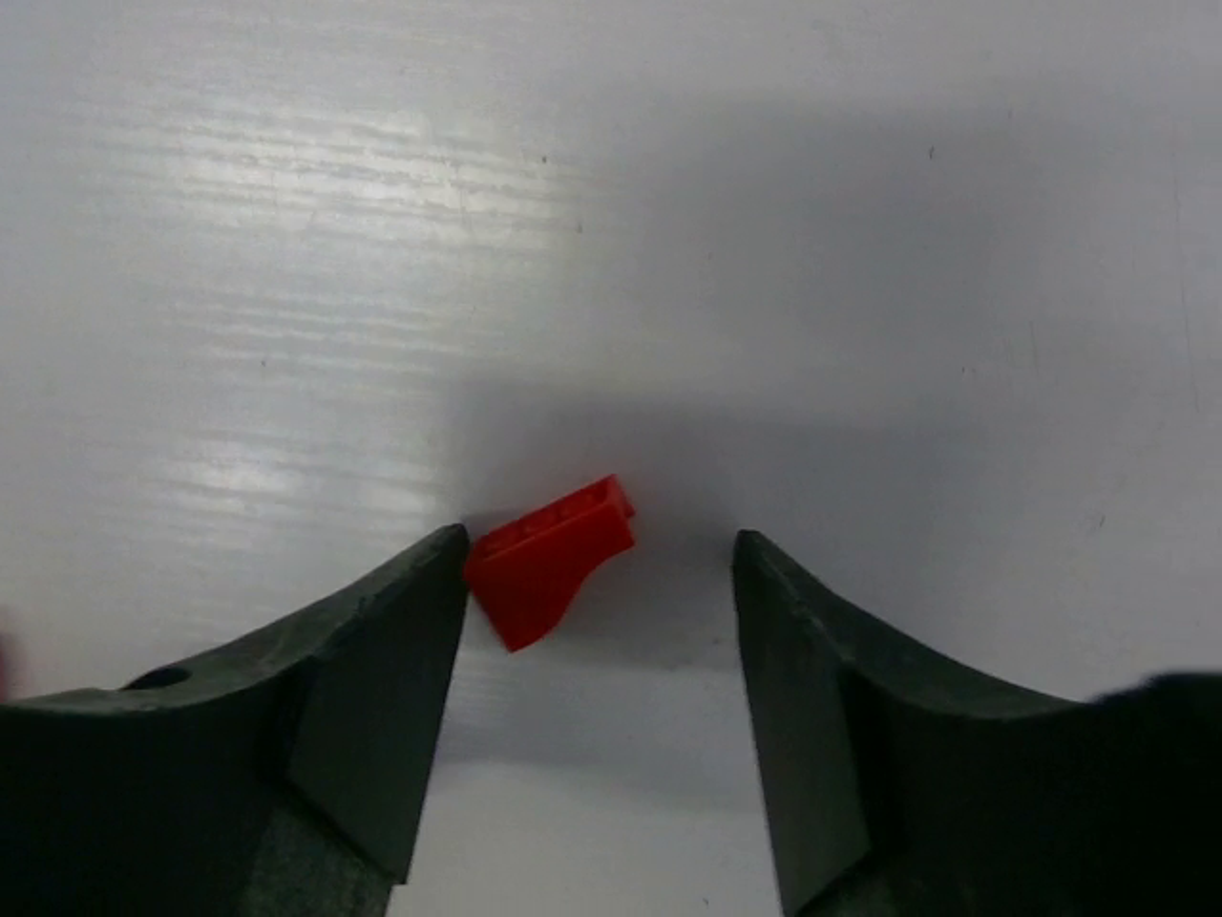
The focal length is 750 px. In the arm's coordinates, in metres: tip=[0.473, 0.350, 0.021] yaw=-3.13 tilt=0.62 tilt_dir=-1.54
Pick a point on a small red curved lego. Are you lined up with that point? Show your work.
Small red curved lego: pixel (527, 568)
Where the gripper would land, going straight down: (599, 547)
Offset right in the picture: about -0.012 m
Offset up in the picture: about 0.002 m
Picture right, in the arm's axes = (cos(yaw), sin(yaw)) = (cos(-3.13), sin(-3.13)) = (-1.000, -0.012)
Picture up, in the arm's axes = (-sin(yaw), cos(yaw)) = (0.012, -1.000)
Move = offset right * picture right + offset up * picture up = -0.012 * (-1.000, -0.012) + 0.002 * (0.012, -1.000) = (0.012, -0.002) m
Goal = tip + move = (0.473, 0.350) + (0.012, -0.002) = (0.485, 0.348) m
Length of the move = sqrt(0.012^2 + (-0.002)^2) = 0.012 m
Lined up (within 0.02 m)? 0.012 < 0.02, so yes
